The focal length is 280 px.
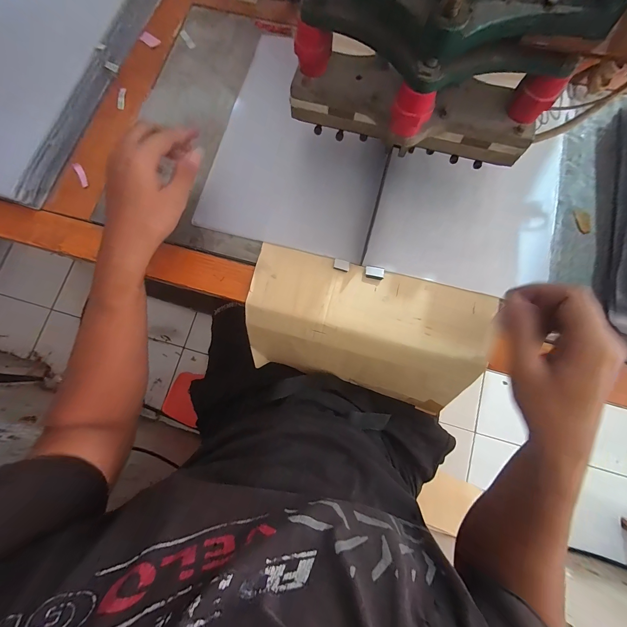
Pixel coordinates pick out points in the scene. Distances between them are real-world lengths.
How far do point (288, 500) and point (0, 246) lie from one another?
178.6 centimetres

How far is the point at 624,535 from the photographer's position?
1.045 m

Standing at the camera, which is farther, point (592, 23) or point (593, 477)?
point (593, 477)

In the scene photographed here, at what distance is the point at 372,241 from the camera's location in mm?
356

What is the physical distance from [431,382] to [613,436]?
1273 millimetres

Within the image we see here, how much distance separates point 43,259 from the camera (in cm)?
135.8

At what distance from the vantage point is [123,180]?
0.280 metres

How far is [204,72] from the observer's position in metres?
0.429

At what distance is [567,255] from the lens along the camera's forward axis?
0.361m

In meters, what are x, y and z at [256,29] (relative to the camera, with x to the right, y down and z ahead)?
(-0.090, -0.444, 0.438)

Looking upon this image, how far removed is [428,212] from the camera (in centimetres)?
37.0

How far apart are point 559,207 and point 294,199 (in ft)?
1.184

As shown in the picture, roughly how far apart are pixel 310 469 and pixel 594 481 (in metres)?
1.536

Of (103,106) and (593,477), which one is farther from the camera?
(593,477)

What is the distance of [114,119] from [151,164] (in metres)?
0.221

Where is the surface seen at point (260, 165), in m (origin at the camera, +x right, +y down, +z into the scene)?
(-0.076, -0.214, 0.403)

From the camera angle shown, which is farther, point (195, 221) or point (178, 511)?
point (195, 221)

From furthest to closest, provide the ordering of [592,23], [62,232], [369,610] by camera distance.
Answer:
[62,232]
[592,23]
[369,610]

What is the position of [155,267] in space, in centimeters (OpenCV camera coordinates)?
(-20.9, -6.1, 37.0)

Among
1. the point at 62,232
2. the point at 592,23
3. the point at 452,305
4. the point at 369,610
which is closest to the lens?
the point at 369,610

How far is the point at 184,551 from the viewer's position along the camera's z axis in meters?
0.197

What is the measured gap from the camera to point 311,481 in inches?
11.43

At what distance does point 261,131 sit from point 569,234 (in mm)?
446
